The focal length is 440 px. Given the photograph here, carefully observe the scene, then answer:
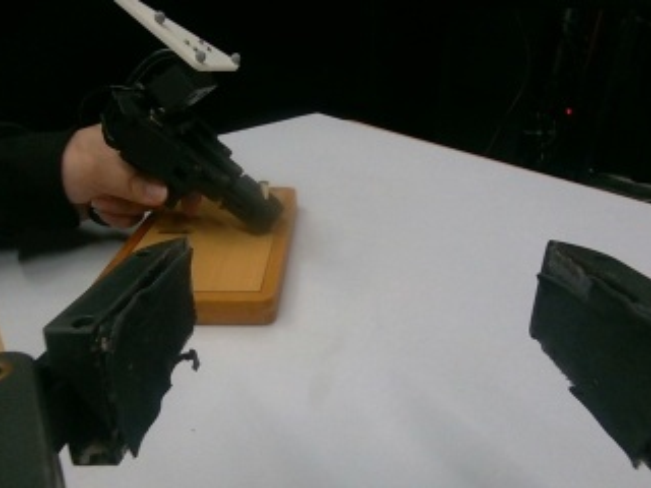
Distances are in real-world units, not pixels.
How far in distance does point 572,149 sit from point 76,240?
80.16 inches

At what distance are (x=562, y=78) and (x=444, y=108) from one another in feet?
2.46

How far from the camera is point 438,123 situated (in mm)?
1687

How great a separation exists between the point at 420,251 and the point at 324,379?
15.2cm

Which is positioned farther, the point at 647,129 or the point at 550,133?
the point at 550,133

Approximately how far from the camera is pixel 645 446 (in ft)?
0.22

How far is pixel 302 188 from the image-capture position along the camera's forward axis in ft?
1.53

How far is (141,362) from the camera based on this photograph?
7.2cm

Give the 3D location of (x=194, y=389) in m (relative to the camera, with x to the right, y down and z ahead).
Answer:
(-0.070, 0.078, 0.236)

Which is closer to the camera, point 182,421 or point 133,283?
point 133,283

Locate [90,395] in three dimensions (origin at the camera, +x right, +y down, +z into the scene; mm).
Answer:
(-34, 22, 63)

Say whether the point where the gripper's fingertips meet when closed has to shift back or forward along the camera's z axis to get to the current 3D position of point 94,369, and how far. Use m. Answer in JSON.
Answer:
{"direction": "back", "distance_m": 0.051}

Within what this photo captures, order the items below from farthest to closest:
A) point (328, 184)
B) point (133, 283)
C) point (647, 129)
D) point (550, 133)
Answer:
point (550, 133), point (647, 129), point (328, 184), point (133, 283)

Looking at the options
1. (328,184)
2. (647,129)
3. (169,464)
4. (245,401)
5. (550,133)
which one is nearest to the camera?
(169,464)

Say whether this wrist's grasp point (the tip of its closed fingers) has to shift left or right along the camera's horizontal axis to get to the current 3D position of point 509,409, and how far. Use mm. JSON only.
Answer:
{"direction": "right", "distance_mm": 84}

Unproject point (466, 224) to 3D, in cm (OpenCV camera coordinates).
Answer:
(12.4, -1.7, 39.1)

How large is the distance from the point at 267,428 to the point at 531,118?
1969 mm

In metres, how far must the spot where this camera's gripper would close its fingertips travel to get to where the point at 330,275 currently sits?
0.21

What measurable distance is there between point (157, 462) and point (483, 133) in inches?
64.02

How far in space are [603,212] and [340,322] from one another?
28.6cm

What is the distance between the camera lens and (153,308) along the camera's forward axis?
76mm

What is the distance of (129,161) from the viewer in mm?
306

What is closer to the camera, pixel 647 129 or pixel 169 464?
pixel 169 464

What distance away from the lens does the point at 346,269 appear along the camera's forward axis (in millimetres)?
333

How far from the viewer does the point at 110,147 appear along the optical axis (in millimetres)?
292

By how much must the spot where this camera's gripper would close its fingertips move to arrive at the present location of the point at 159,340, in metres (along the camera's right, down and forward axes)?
(-0.037, 0.011, -0.034)

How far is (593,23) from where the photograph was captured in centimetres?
184.6
